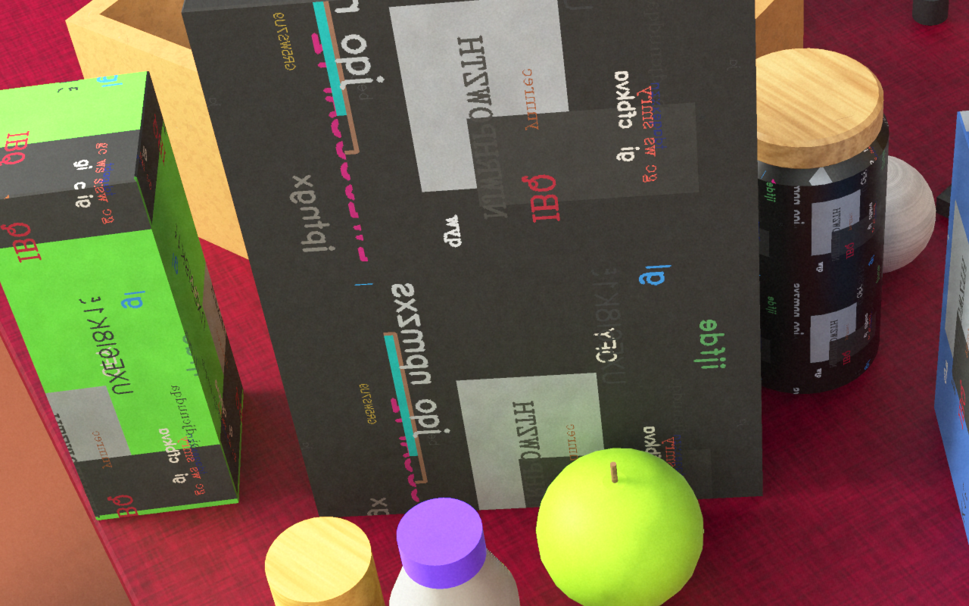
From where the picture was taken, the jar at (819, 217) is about 76 cm away.
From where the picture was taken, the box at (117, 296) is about 74 cm away.
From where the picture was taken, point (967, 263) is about 72 cm away.
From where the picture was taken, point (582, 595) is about 74 cm away.
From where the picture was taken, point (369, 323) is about 74 cm away.
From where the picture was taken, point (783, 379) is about 83 cm away.
